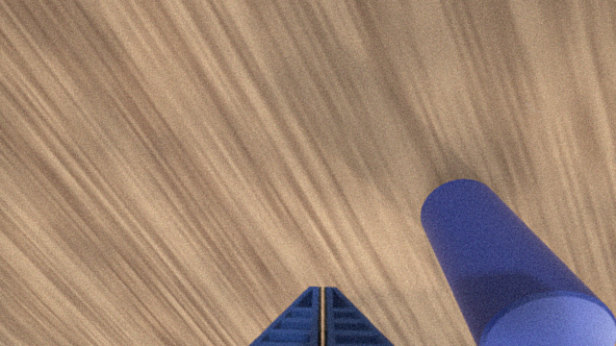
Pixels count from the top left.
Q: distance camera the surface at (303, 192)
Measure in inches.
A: 5.9 in, roughly.
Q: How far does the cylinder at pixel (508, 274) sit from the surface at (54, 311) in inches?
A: Somewhere around 8.6 in.
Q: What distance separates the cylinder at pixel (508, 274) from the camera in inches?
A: 3.5 in.
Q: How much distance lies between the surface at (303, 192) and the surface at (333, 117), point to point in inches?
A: It's about 1.4 in.
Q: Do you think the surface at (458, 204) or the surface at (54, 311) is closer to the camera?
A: The surface at (458, 204) is in front.
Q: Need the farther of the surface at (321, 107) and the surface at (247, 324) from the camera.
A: The surface at (247, 324) lies farther out.
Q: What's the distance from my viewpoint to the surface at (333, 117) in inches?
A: Depth: 5.3 in.
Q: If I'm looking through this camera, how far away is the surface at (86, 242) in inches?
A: Roughly 6.6 in from the viewpoint.
